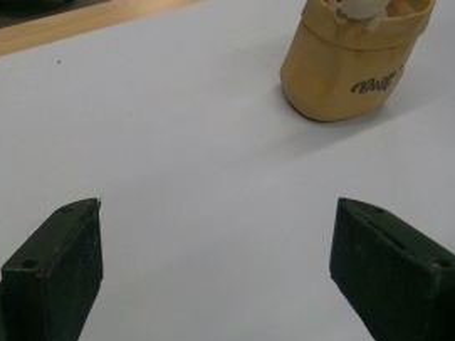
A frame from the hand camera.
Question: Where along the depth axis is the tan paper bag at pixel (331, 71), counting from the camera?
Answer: about 9.5 in

